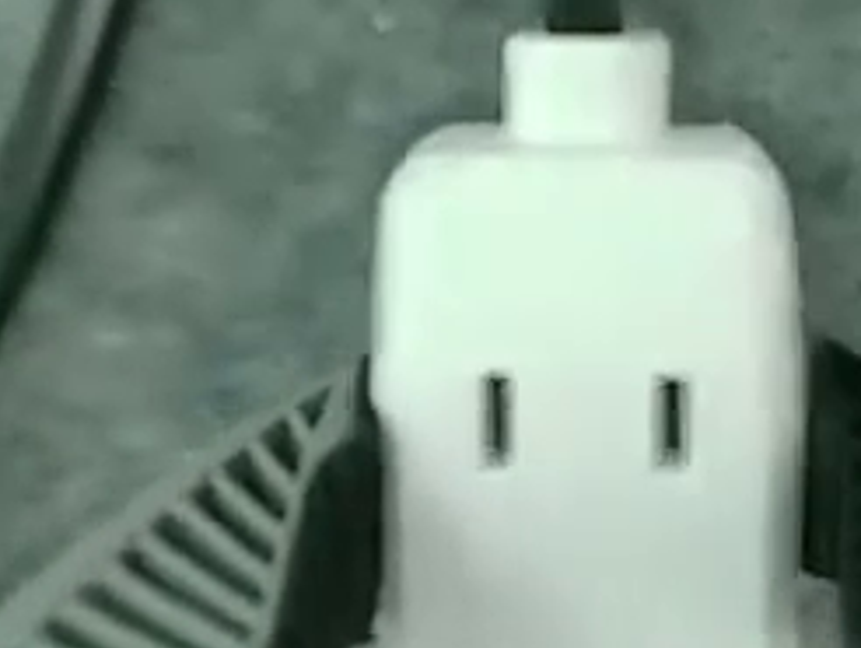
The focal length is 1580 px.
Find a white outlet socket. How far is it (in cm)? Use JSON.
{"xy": [582, 607], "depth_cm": 10.9}
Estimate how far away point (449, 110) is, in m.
0.12
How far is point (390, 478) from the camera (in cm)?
11.0
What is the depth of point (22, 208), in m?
0.12
